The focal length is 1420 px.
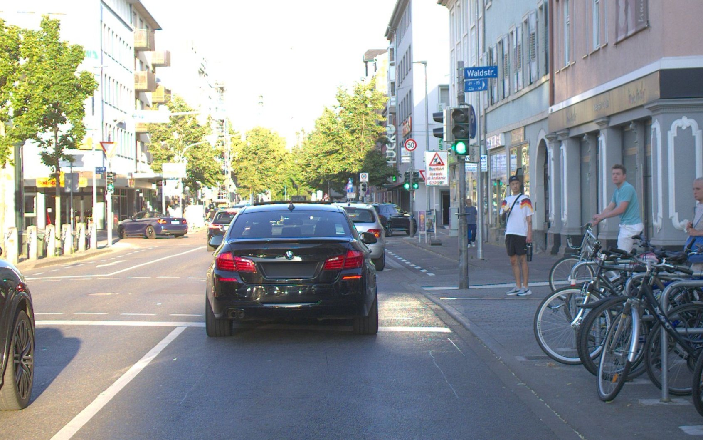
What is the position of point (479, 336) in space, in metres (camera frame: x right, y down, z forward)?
(1.39, 1.27, 15.52)

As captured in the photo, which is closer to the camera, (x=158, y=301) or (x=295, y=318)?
(x=295, y=318)

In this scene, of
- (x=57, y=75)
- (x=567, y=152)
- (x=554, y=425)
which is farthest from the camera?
(x=57, y=75)

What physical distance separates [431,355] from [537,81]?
3096 cm

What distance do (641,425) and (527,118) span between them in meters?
37.1

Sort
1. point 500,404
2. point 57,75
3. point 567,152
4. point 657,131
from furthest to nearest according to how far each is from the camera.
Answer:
1. point 57,75
2. point 567,152
3. point 657,131
4. point 500,404

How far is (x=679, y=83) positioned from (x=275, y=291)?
44.8 feet

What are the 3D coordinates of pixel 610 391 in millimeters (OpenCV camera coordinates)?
(1903, 1249, 10463)

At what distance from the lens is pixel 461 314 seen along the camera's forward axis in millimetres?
18618

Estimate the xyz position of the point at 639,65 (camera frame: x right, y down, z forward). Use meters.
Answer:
(5.90, -3.13, 29.22)

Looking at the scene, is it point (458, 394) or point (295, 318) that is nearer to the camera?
point (458, 394)

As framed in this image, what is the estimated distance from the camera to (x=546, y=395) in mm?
11141

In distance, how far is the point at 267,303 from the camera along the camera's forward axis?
47.5 feet

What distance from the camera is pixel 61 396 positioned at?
11180 millimetres

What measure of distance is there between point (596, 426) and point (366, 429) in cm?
153

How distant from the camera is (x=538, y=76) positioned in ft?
144

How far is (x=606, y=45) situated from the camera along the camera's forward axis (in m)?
33.0

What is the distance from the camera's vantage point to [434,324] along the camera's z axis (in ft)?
56.1

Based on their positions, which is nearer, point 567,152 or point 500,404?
point 500,404

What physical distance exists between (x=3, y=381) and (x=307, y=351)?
5001mm

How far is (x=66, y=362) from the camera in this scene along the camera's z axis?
13.6m

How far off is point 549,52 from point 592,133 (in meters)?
6.88

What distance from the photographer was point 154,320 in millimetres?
17911
